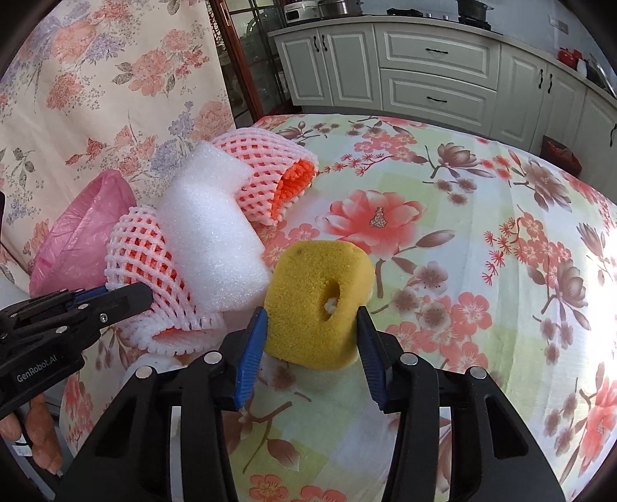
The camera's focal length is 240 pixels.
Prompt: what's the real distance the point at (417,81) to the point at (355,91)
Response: Straight line: 44.5cm.

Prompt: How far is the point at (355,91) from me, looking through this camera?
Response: Estimated at 131.8cm.

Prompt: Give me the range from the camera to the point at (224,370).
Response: Approximately 7.4cm.

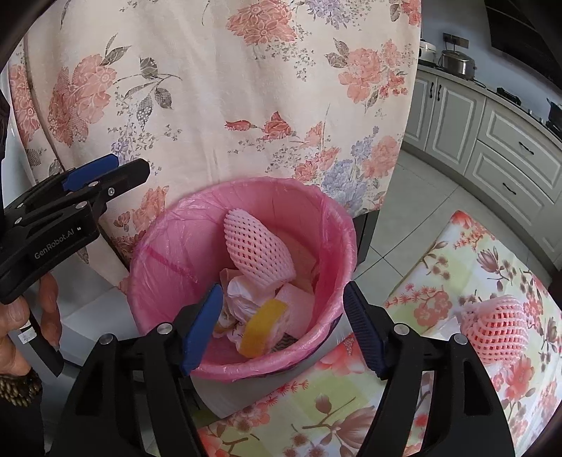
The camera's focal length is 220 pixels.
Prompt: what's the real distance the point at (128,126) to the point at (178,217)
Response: Straight line: 13.7cm.

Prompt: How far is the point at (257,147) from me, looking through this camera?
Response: Estimated at 29.6cm.

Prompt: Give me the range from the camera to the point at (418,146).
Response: Approximately 139.1cm.

